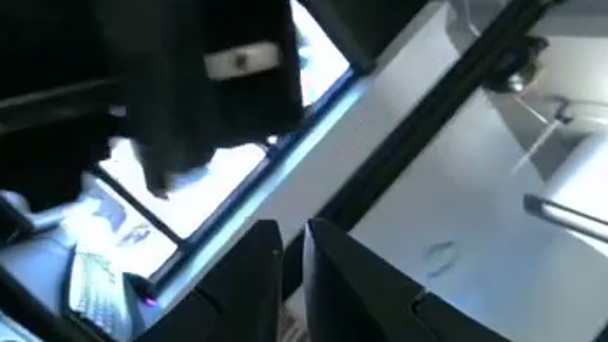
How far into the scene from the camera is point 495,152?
3.508m

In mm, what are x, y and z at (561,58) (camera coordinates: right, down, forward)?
(1370, -611, 3188)

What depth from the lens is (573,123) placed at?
11.574 ft

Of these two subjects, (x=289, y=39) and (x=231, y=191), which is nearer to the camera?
(x=289, y=39)

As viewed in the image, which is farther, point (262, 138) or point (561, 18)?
point (561, 18)

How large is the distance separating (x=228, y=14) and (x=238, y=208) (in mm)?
3359

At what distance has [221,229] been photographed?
3.509 meters

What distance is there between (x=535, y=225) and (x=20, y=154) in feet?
12.059

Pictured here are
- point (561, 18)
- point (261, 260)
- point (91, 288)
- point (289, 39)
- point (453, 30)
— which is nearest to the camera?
point (261, 260)

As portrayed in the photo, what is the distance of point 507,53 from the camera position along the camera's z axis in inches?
27.21

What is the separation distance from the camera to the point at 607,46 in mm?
2895

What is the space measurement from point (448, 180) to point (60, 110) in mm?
3376

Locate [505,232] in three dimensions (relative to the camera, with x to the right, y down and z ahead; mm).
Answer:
(1171, 360, 3509)

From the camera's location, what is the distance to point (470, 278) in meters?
3.484

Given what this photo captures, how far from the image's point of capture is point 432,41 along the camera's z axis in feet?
11.784

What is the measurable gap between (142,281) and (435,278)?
7.781 feet

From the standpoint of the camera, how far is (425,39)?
357.9 centimetres

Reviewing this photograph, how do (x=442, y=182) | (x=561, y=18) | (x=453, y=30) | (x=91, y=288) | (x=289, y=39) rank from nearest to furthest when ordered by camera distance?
(x=289, y=39) → (x=91, y=288) → (x=561, y=18) → (x=442, y=182) → (x=453, y=30)

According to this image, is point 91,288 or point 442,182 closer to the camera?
point 91,288

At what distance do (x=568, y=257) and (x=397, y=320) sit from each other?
3.826 meters

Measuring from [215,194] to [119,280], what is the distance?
2378 mm

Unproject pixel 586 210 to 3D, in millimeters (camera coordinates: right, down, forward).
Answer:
(1495, 205, 3231)

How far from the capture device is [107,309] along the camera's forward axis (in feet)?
3.317
